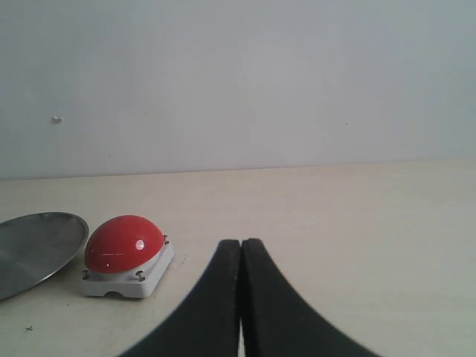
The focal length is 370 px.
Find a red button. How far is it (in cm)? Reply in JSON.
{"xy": [124, 242], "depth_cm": 41.3}
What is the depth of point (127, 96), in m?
0.669
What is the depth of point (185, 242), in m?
0.506
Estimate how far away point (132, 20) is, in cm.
61.0
